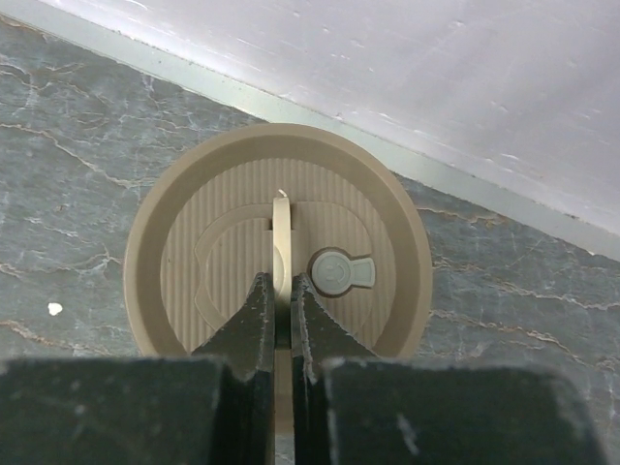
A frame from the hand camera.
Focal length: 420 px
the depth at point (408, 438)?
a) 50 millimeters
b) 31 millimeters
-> b
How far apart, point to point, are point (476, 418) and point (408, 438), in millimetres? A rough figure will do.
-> 6 millimeters.
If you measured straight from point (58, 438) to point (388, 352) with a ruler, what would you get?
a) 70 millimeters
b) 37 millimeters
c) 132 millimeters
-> c
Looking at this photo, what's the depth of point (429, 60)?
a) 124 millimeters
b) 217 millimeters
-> b
